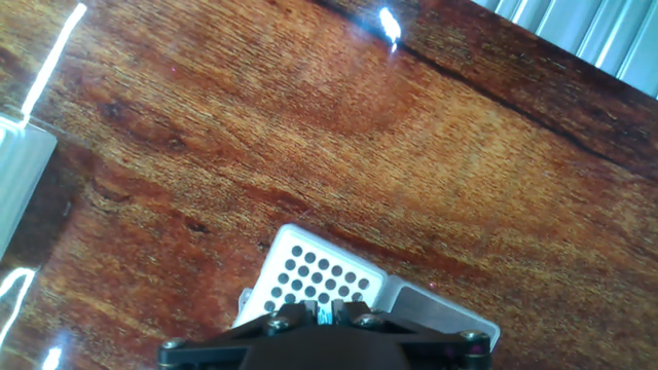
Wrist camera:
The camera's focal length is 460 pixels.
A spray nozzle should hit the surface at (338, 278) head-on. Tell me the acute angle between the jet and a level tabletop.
88°
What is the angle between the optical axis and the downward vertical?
2°
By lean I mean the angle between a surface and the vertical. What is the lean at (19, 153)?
4°
